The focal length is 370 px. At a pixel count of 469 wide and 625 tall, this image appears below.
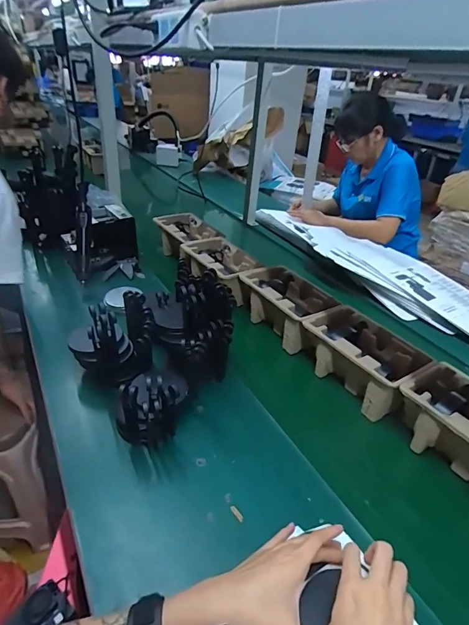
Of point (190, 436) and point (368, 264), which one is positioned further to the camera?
point (368, 264)

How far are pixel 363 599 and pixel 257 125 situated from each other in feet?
4.90

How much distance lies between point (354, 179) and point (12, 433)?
156.6 centimetres

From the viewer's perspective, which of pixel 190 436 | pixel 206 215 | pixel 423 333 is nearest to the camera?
pixel 190 436

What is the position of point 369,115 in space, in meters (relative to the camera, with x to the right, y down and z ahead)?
(0.514, -0.747, 1.406)

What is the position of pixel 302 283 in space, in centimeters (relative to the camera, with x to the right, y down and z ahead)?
(16.9, -7.2, 91.9)

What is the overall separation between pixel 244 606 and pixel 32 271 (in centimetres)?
102.0

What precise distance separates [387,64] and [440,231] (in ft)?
4.22

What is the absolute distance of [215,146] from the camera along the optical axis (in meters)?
2.22

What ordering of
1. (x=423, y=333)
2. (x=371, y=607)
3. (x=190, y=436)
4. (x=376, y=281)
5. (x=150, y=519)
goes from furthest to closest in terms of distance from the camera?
(x=376, y=281), (x=423, y=333), (x=190, y=436), (x=150, y=519), (x=371, y=607)

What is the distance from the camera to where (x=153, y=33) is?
742mm

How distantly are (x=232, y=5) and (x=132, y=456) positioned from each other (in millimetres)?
697

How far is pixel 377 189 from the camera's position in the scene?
1.46 m

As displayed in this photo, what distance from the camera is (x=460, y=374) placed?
67.2cm

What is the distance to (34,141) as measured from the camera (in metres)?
2.27

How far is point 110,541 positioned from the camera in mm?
506

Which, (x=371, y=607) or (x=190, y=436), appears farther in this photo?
(x=190, y=436)

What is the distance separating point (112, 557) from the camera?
48.4 cm

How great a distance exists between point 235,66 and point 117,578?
2.42 m

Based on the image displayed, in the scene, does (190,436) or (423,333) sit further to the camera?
(423,333)

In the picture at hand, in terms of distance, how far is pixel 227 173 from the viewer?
2.31 m

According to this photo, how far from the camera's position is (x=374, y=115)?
4.580 ft

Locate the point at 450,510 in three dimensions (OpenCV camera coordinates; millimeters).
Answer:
(361, 333, 620)
